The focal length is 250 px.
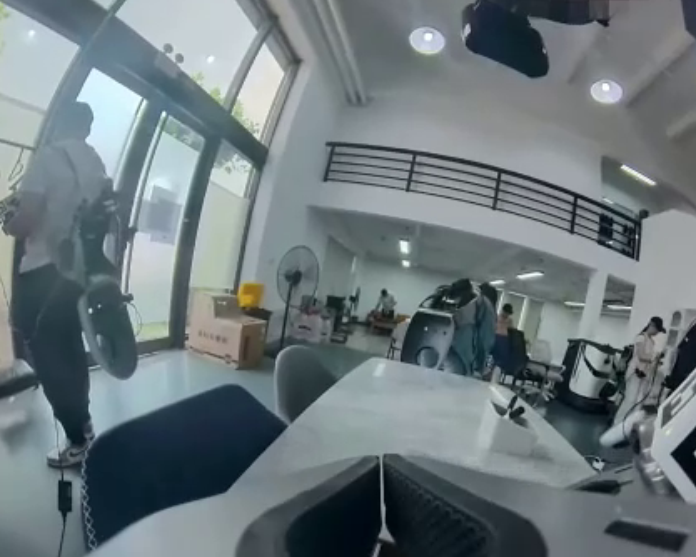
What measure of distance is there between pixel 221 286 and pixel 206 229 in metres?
0.738

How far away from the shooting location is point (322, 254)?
16.871 ft

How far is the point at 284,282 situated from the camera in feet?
9.838

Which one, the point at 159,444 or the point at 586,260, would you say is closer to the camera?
the point at 159,444

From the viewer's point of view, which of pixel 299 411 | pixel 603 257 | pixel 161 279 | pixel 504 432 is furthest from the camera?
pixel 603 257

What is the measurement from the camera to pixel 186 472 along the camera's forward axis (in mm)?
230

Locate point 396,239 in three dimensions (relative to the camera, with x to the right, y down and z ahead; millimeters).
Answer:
(1038, -870, 5451)

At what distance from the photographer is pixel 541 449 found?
394 mm

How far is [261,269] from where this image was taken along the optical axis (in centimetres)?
336.7

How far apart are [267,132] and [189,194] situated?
156.7 cm

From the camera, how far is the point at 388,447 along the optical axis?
388 mm

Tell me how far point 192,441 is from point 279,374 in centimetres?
37.6

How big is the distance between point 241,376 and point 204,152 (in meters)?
2.330

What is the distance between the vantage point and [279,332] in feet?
12.048

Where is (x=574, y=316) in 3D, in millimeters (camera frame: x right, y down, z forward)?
(6869, 860, 5851)

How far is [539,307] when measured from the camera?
623.8 centimetres

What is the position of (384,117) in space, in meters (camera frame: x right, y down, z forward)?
(0.593, -2.923, 4.264)

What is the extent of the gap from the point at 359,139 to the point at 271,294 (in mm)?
3059

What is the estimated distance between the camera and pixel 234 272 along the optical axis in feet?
10.872

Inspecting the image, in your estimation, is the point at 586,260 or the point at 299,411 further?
the point at 586,260

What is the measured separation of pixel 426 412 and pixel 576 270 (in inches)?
201.81

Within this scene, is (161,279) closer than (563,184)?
Yes

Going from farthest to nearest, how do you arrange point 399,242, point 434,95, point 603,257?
point 399,242 → point 434,95 → point 603,257
